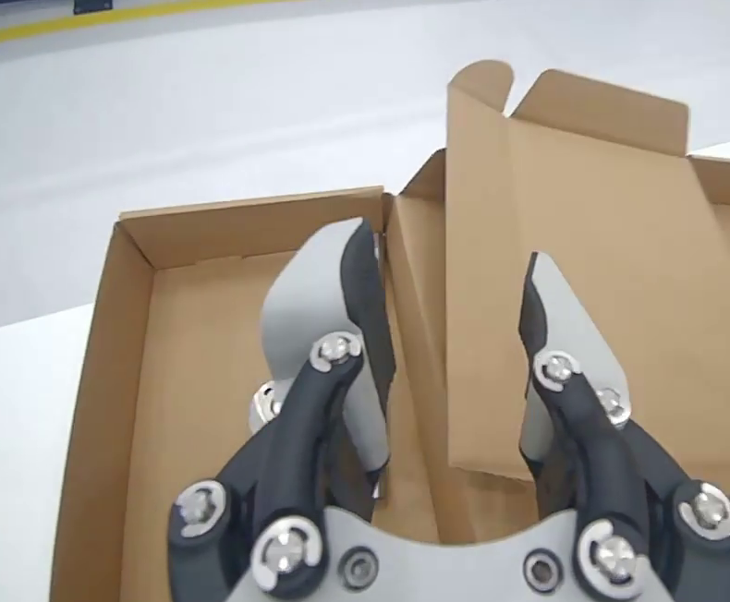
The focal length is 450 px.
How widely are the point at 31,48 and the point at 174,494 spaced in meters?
1.86

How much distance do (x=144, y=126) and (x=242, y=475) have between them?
1516 mm

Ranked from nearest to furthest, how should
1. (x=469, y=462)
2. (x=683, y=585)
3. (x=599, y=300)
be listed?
1. (x=683, y=585)
2. (x=469, y=462)
3. (x=599, y=300)

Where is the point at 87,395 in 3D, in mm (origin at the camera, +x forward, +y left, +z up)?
(300, 172, -58)

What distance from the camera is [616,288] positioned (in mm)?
306

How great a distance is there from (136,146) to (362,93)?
2.267 ft

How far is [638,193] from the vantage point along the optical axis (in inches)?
13.98

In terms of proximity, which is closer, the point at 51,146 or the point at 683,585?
the point at 683,585

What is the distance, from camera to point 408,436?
342mm

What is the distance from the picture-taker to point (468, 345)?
0.827ft

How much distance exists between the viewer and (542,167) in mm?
354

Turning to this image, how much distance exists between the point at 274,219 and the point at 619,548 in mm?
356

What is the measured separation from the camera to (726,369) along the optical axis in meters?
0.28

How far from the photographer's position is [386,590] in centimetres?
6.4

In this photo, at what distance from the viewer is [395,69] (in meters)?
1.46

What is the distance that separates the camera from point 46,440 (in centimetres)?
35.4

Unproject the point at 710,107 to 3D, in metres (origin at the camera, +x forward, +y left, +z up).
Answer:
(1.399, -1.275, 0.716)

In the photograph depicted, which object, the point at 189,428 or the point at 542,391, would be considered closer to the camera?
the point at 542,391

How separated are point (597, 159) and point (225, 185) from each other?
1071mm

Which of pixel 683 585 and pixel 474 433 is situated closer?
pixel 683 585

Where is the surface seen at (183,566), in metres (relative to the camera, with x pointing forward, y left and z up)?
(0.075, 0.028, -0.041)

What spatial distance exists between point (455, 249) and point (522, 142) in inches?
6.16

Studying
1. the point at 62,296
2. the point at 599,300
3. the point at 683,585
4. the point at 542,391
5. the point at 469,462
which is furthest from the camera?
the point at 62,296
